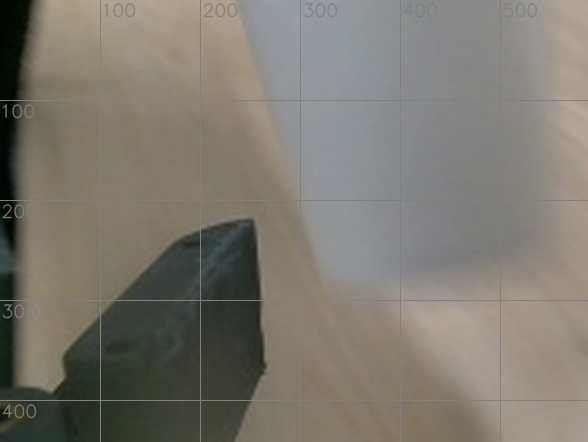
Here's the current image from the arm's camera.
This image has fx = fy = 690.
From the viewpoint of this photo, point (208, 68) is 35.9 centimeters away.
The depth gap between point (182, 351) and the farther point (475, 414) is 11.0 centimeters.
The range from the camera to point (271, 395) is 19.7 centimeters.
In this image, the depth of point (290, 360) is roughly 20.7 centimeters.
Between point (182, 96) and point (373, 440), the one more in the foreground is point (373, 440).
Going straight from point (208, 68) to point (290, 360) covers 19.7 centimeters.
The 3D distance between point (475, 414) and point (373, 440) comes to 2.9 centimeters.
